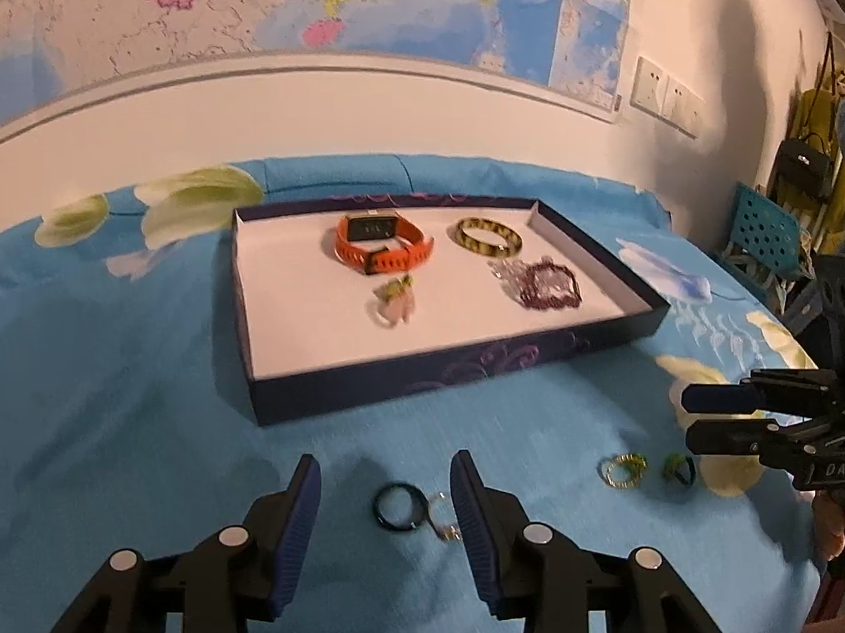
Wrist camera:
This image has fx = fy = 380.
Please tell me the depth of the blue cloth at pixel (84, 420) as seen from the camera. 15.0 cm
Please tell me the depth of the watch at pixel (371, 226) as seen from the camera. 28.6 cm
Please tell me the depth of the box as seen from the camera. 20.4 cm
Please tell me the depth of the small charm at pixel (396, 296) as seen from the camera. 23.3 cm
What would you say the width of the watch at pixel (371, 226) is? 7.2 cm
